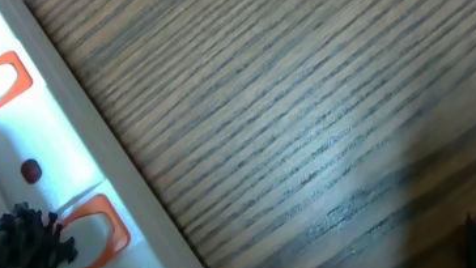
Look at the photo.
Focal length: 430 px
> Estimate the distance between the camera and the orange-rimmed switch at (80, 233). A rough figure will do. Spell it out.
Eleven centimetres.
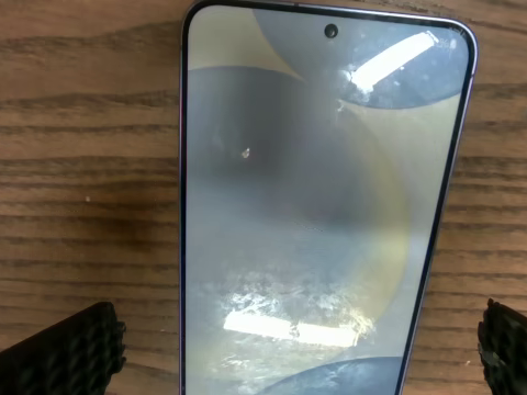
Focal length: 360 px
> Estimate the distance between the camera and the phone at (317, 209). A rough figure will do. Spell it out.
Eleven centimetres.
